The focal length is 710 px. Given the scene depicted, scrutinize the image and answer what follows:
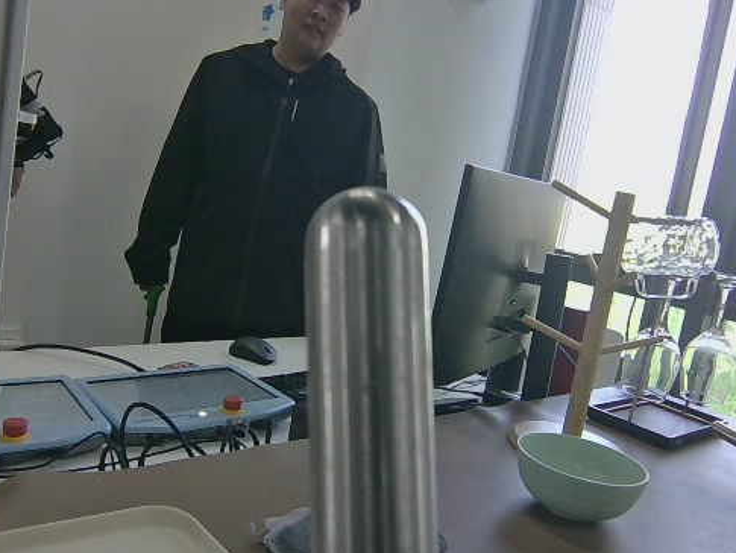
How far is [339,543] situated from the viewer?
10.3 cm

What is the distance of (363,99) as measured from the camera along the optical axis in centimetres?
167.3

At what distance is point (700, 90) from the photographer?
1.292m

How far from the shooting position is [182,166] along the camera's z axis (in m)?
1.574

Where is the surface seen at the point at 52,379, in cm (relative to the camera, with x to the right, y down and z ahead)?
(-48.0, 15.6, 104.9)

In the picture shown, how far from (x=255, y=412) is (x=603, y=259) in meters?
0.540

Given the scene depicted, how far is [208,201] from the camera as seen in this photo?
1572 mm

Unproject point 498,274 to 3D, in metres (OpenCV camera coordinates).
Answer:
(0.204, -0.004, 1.124)

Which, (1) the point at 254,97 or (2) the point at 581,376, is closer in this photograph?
(2) the point at 581,376

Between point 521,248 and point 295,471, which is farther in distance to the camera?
point 521,248

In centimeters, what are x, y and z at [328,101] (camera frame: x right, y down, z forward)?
(-9.1, -40.1, 160.9)

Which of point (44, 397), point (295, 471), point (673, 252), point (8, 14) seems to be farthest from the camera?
point (44, 397)

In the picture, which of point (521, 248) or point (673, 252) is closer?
point (673, 252)

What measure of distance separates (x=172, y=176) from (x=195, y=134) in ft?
0.366

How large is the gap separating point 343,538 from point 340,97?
1593 mm

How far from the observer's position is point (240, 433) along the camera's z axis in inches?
34.15

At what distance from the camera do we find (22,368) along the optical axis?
1137 mm

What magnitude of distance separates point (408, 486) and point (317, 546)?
17mm

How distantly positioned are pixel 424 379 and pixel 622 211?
0.847 m

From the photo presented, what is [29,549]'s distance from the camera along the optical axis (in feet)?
1.687

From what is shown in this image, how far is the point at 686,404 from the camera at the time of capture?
1194mm

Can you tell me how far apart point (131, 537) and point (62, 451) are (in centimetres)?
36.4

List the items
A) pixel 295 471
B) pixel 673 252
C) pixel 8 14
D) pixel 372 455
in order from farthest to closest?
1. pixel 673 252
2. pixel 295 471
3. pixel 8 14
4. pixel 372 455
